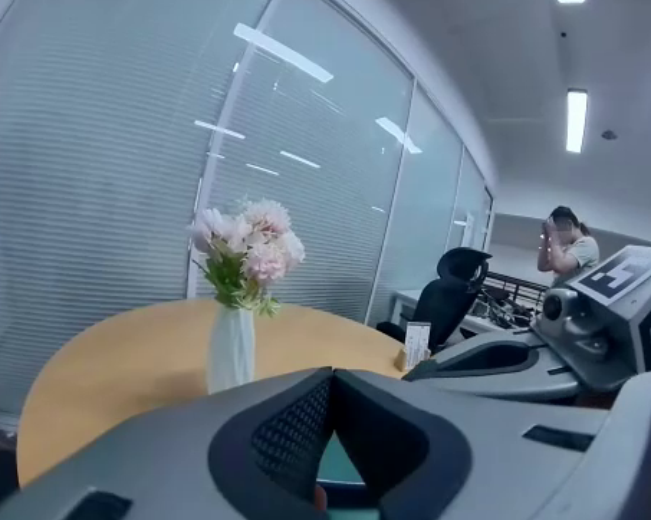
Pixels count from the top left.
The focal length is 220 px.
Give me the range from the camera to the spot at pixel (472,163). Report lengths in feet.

around 7.9 ft

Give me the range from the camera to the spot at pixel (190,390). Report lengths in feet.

around 1.2 ft

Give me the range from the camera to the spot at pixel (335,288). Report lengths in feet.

around 4.3 ft

